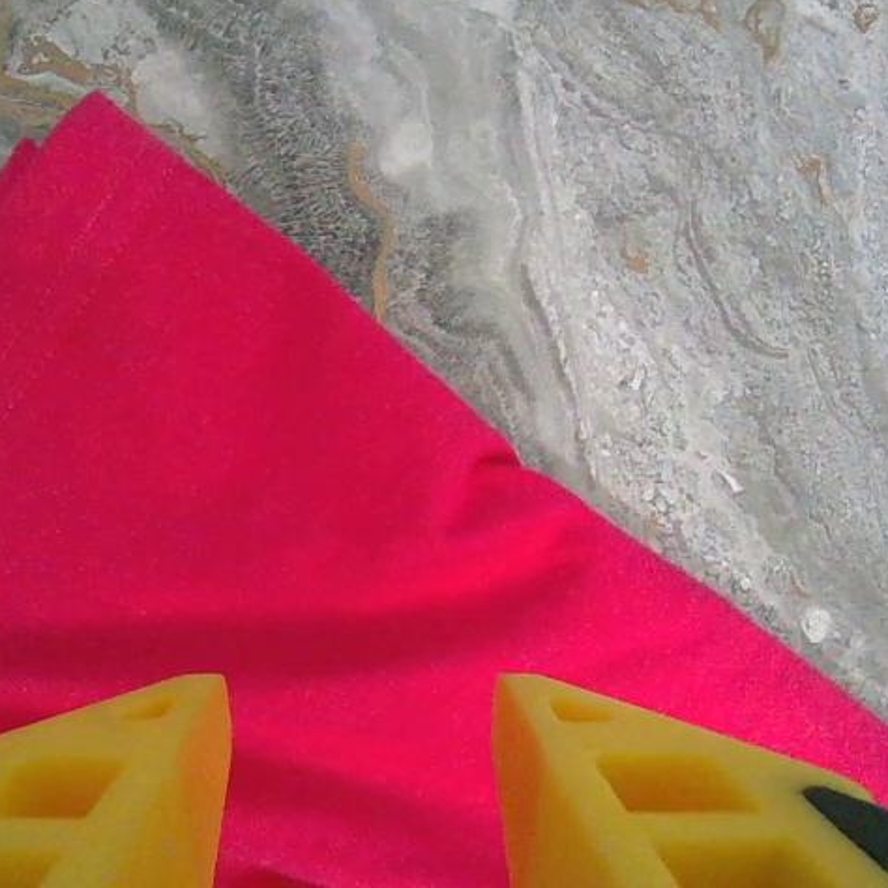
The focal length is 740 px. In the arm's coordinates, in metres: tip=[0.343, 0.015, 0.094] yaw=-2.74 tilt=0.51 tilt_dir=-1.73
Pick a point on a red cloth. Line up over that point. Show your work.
Red cloth: pixel (109, 452)
Spot straight below the gripper: (268, 592)
Error right in the picture ~ -0.032 m
Error up in the picture ~ 0.031 m
Picture right, in the arm's axes = (cos(yaw), sin(yaw)) = (cos(-2.74), sin(-2.74)) = (-0.920, -0.391)
Picture up, in the arm's axes = (-sin(yaw), cos(yaw)) = (0.391, -0.920)
Move = error right * picture right + error up * picture up = -0.032 * (-0.920, -0.391) + 0.031 * (0.391, -0.920) = (0.042, -0.016) m
Goal = tip + move = (0.343, 0.015) + (0.042, -0.016) = (0.385, -0.001) m
Distance to move = sqrt(0.042**2 + (-0.016)**2) = 0.045 m
Lined up before the move (within 0.02 m)? 0.045 >= 0.02, so no
